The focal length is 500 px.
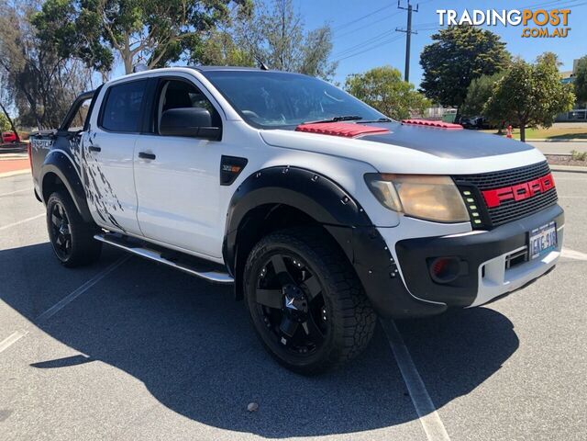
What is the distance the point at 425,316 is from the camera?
2607mm

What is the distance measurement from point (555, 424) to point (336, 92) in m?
2.96

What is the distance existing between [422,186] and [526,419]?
1.26m

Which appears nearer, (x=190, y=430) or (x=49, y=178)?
(x=190, y=430)

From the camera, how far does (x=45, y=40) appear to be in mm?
28438

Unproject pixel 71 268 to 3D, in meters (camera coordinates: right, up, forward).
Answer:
(-2.36, -0.51, 5.35)

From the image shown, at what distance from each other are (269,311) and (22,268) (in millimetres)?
3618

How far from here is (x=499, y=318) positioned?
3729 millimetres

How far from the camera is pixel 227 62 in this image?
2062 centimetres

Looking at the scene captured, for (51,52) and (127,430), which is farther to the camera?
(51,52)

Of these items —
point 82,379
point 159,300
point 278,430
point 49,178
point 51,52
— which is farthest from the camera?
point 51,52

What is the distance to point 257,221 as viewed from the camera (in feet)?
10.3

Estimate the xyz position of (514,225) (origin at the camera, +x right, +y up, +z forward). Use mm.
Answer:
(1182, -27, 2691)

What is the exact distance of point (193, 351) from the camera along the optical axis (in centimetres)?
337

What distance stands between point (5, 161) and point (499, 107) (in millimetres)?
21394

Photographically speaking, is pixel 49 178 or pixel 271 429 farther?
pixel 49 178

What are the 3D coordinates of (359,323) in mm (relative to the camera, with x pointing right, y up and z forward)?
(360, -558, 2719)

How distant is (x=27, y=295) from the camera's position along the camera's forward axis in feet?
15.1

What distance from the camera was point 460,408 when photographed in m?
2.62

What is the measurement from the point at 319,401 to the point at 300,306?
0.53 m

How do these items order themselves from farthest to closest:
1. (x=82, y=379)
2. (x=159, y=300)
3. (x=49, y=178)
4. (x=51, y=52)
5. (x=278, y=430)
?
(x=51, y=52), (x=49, y=178), (x=159, y=300), (x=82, y=379), (x=278, y=430)

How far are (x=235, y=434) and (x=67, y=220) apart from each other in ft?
11.5

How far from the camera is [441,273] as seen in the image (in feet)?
8.27
